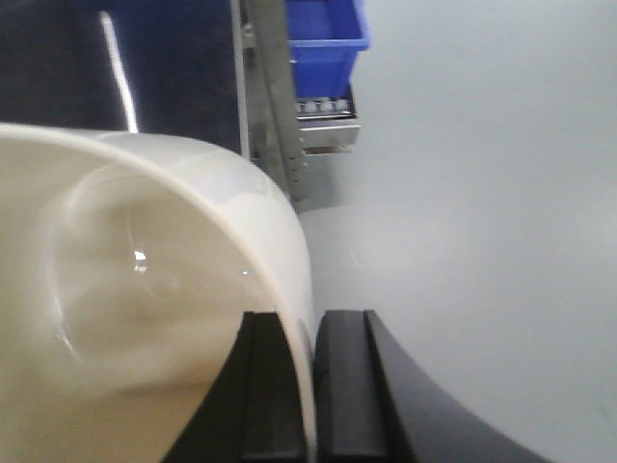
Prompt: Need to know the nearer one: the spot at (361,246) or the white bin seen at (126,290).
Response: the white bin seen at (126,290)

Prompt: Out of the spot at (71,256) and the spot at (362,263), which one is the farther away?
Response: the spot at (362,263)

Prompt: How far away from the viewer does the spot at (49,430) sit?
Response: 155 millimetres

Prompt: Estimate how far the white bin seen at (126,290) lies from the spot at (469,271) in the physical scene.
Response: 1117 millimetres

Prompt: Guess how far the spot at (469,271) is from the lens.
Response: 1185 millimetres

